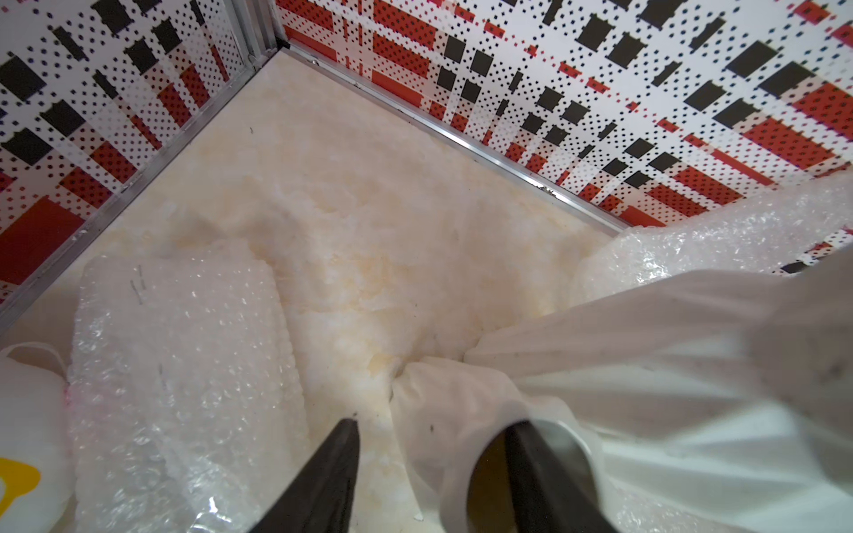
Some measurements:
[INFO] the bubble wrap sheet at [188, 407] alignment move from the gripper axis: left by 4.7 inches / down by 1.5 inches
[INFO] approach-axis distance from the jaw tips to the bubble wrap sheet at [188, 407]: 1.6 inches
